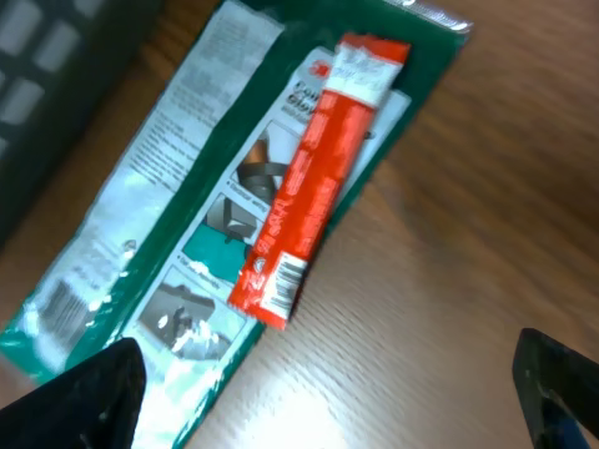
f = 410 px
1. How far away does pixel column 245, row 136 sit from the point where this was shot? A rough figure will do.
Pixel column 245, row 136 appears at a camera distance of 218 mm.
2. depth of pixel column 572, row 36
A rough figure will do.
Pixel column 572, row 36 is at a depth of 185 mm.
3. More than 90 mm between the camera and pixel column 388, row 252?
Yep.
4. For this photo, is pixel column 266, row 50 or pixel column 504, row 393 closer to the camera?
Depth-wise, of pixel column 266, row 50 and pixel column 504, row 393, the nearer is pixel column 504, row 393.
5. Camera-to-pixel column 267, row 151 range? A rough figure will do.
Pixel column 267, row 151 lies at roughly 214 mm from the camera.
